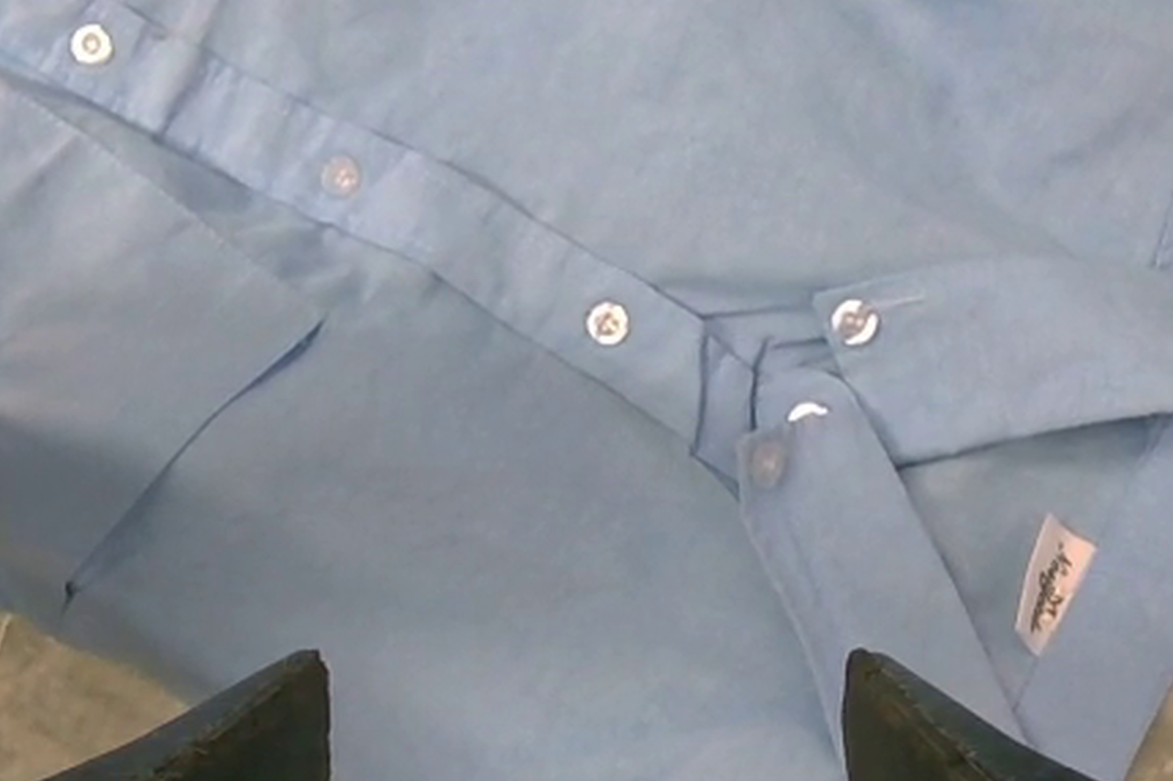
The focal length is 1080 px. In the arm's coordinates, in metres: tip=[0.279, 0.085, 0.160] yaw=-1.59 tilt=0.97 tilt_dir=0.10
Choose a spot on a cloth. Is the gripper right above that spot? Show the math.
Cloth: pixel (355, 277)
Spot straight below the gripper: (698, 659)
Gap right in the image ≈ -0.095 m
Gap up in the image ≈ 0.106 m
Image right, in the arm's axes = (cos(yaw), sin(yaw)) = (cos(-1.59), sin(-1.59)) = (-0.019, -1.000)
Image up, in the arm's axes = (-sin(yaw), cos(yaw)) = (1.000, -0.019)
Move = gap right · image right + gap up · image up = -0.095 · (-0.019, -1.000) + 0.106 · (1.000, -0.019) = (0.108, 0.093) m
New position = tip + move = (0.279, 0.085) + (0.108, 0.093) = (0.387, 0.178) m
Distance to move = √(0.108² + 0.093²) = 0.143 m
Lined up (within 0.02 m)? 0.143 ≥ 0.02, so no
